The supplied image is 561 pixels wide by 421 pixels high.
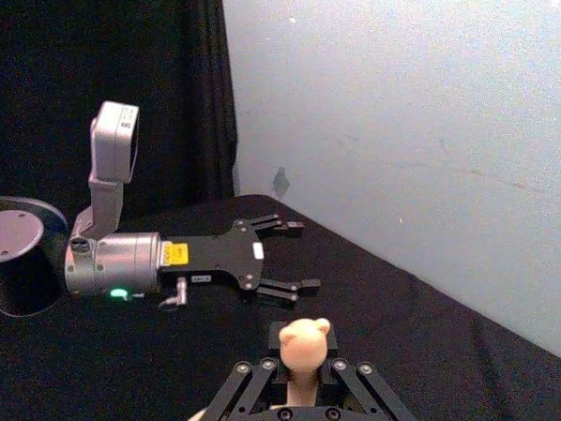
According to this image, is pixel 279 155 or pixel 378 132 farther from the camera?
pixel 279 155

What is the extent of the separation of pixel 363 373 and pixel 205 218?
687mm

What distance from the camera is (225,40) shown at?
900 millimetres

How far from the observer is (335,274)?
57.2 centimetres

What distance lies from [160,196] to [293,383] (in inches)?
35.85

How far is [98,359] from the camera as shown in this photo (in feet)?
1.351

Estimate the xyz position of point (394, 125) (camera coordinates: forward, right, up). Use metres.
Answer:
(0.542, 0.167, 0.125)

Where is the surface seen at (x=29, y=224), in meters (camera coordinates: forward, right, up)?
(0.310, -0.211, -0.012)

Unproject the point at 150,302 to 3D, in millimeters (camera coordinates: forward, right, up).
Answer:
(514, -181, -128)

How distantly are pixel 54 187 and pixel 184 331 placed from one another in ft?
1.991

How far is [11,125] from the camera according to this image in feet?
2.590

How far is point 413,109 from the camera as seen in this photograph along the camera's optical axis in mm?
507

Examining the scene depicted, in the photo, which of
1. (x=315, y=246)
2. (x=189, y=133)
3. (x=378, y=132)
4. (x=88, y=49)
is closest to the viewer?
(x=378, y=132)

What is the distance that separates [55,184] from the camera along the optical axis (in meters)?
0.860

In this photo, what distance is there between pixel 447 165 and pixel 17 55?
84.8 centimetres

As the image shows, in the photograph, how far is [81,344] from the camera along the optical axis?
43.4cm

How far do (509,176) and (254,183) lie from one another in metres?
0.629

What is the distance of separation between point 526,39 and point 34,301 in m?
0.533

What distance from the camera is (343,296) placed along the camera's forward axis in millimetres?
519

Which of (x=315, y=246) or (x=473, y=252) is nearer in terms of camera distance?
(x=473, y=252)

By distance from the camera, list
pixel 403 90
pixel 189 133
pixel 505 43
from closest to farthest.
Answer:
pixel 505 43 → pixel 403 90 → pixel 189 133

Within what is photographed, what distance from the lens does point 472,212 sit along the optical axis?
18.35 inches

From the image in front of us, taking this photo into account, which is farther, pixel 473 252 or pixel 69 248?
pixel 473 252
